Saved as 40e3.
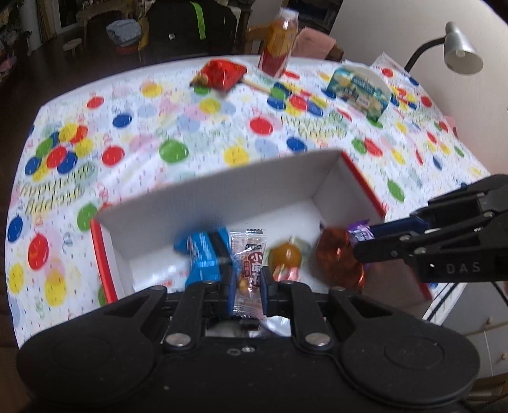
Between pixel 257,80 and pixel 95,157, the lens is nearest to pixel 95,157.
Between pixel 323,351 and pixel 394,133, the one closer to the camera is pixel 323,351.
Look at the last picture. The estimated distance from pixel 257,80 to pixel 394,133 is 37.0 cm.
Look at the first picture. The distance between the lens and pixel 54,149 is 30.5 cm.
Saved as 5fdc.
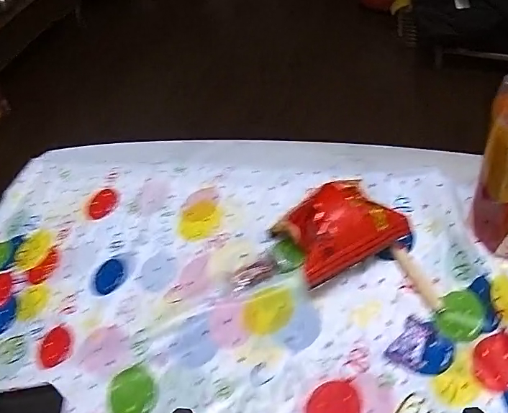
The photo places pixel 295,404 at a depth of 38.6 cm.
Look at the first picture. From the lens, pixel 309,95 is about 48.2 cm away.
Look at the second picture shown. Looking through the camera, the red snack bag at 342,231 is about 44.0 cm away.
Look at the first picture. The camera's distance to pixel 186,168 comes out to 33.3 cm.
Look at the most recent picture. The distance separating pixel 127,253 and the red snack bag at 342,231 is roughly 22.1 cm.
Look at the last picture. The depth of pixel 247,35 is 237.7 cm.
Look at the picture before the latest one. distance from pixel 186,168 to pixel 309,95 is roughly 34.3 cm
